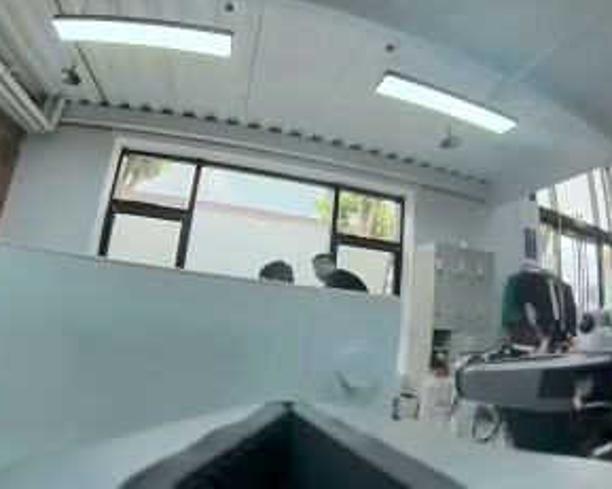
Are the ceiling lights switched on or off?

The ceiling lights are switched on.

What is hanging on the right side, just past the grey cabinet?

Dark and green clothes

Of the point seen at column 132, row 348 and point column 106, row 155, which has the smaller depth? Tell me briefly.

The point seen at column 132, row 348 is closer.

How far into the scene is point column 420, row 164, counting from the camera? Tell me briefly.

Close to 3.58 metres.

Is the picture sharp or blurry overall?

Blurry

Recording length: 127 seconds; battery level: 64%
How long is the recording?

127 seconds

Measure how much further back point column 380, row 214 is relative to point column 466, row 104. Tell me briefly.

1.77 metres more distance.

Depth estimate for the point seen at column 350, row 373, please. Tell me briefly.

0.28 metres.

